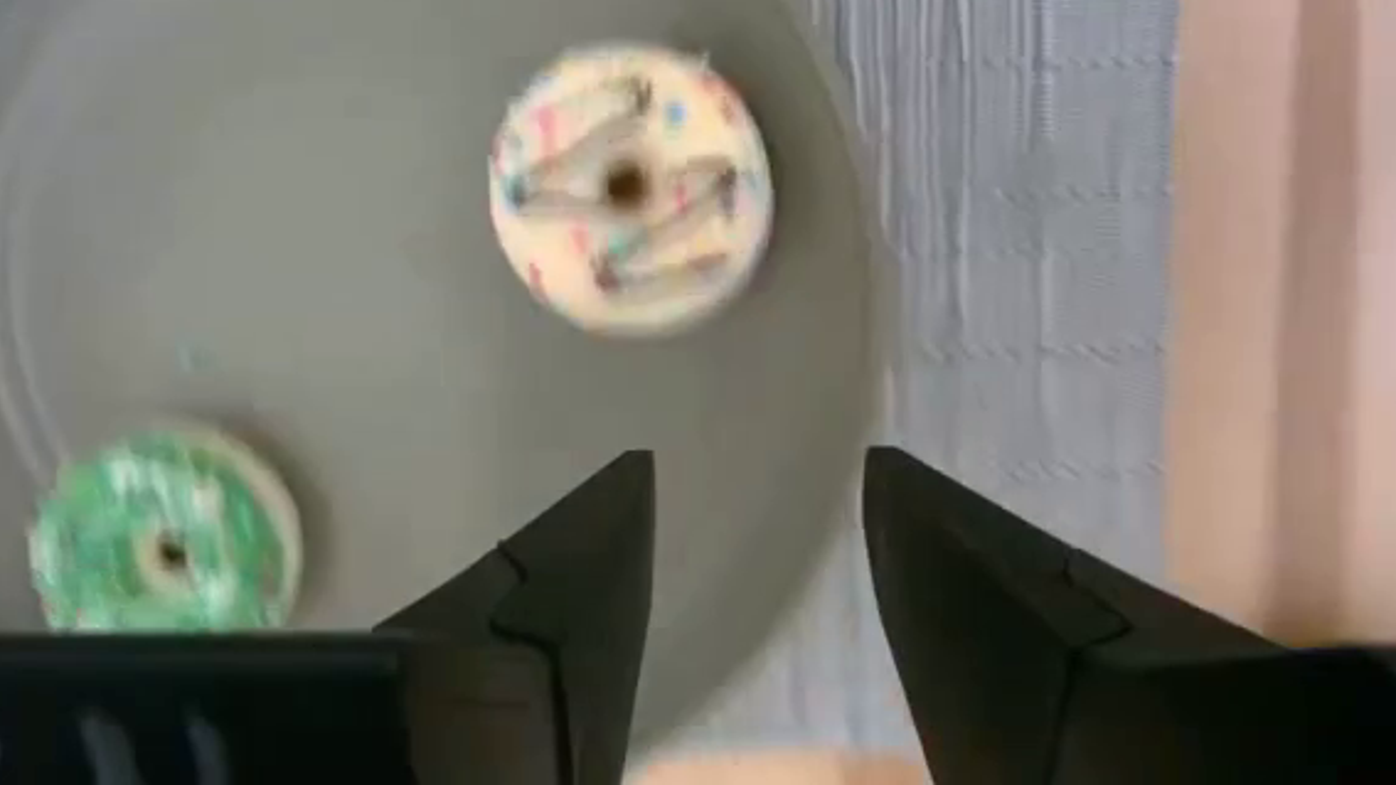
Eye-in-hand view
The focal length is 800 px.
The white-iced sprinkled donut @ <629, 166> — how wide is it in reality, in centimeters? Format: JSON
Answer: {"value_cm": 4.9}
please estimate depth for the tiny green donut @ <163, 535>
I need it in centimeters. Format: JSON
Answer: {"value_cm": 14.9}
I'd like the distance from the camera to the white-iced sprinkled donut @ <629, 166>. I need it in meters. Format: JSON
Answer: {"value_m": 0.136}
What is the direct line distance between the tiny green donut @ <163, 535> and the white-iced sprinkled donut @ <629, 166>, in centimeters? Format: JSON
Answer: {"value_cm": 11.2}
